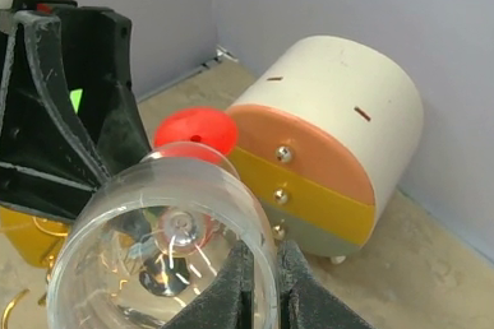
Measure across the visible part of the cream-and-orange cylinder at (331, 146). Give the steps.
Actual size: about 21.5 cm
Edge pixels: (240, 96), (397, 182)
Size in the image = sqrt((397 - 240)^2 + (182 - 96)^2) = 179 px
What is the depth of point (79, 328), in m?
0.152
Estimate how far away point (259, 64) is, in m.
0.958
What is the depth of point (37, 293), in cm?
69.2
